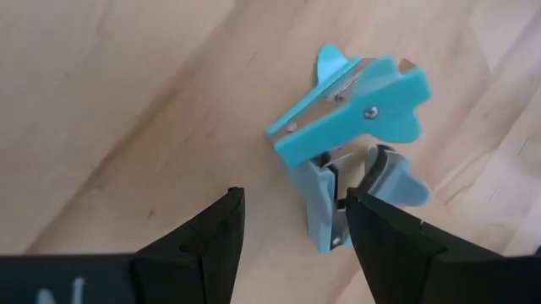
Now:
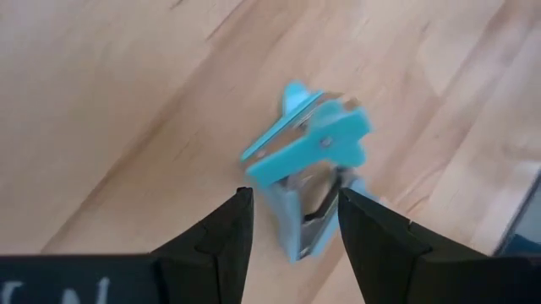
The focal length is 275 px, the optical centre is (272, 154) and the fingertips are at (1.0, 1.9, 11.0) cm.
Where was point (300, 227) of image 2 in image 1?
[333, 214]
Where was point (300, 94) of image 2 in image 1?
[336, 60]
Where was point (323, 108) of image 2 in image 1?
[371, 69]
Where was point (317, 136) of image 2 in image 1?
[360, 106]
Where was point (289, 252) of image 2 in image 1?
[321, 241]
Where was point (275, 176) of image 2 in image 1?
[307, 153]
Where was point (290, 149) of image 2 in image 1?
[326, 121]
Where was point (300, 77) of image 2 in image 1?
[335, 41]
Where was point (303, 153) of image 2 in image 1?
[342, 126]
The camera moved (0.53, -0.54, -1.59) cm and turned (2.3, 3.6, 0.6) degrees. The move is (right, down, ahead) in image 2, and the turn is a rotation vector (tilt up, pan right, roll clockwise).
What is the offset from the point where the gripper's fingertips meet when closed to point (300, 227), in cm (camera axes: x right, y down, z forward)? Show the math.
In image 1: (333, 214)
Lens distortion: small
With the camera's turn undone = (333, 214) rotated by (-2.3, -3.6, -0.6) degrees = (316, 224)
Shift in x = 316 − 300 = 16 px
Pixels from centre = 316 − 272 = 44 px
Depth = (focal length × move right − pixels from centre × move ahead) ÷ shift = (275 × 0.53 − 44 × (-1.59)) ÷ 16 = (145.75 − (-69.96)) ÷ 16 = 215.71 ÷ 16 = 13.5 cm
Right of the camera = (x − centre x) × depth ÷ focal length = (300 − 272) × 13.5 ÷ 275 = 1.4 cm
Down from the camera = (y − centre y) × depth ÷ focal length = (227 − 154) × 13.5 ÷ 275 = 3.6 cm
From the fingertips = (right, down, depth) − fingertips = (1.4, 3.6, 13.5) − (1.0, 1.9, 11.0) = (0.4, 1.7, 2.5) cm
Is that point where the fingertips would close? no
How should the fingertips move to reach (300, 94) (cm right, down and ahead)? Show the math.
In image 1: (336, 60)
Lens distortion: small
With the camera's turn undone = (336, 60) rotated by (-2.3, -3.6, -0.6) degrees = (316, 73)
Shift in y = 73 − 94 = -21 px
Pixels from centre = 73 − 154 = -81 px
Depth = (focal length × move down − pixels from centre × move ahead) ÷ shift = (275 × (-0.54) − (-81) × (-1.59)) ÷ (-21) = (-148.5 − 128.79) ÷ (-21) = -277.29 ÷ (-21) = 13.2 cm
Right of the camera = (x − centre x) × depth ÷ focal length = (300 − 272) × 13.2 ÷ 275 = 1.3 cm
Down from the camera = (y − centre y) × depth ÷ focal length = (94 − 154) × 13.2 ÷ 275 = -2.9 cm
From the fingertips = (right, down, depth) − fingertips = (1.3, -2.9, 13.2) − (1.0, 1.9, 11.0) = (0.3, -4.8, 2.2) cm
Is that point where the fingertips would close? no
